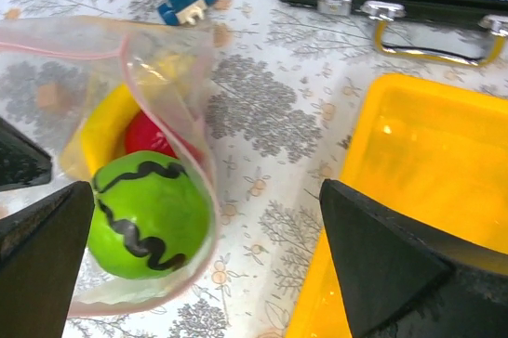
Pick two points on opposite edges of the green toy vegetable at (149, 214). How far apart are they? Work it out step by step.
Real size ≈ 7.2 cm
Edges: (145, 278), (154, 153)
Size in pixels = √((154 − 145)² + (278 − 153)²) = 125 px
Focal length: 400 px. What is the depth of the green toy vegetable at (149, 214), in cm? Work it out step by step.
Depth = focal length × real size / size in pixels = 400 × 7.2 / 125 = 23.0 cm
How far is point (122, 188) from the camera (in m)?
0.224
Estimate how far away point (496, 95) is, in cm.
34.3
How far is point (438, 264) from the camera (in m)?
0.074
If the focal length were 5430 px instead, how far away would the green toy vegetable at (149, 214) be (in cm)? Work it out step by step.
Depth = focal length × real size / size in pixels = 5430 × 7.2 / 125 = 312.8 cm
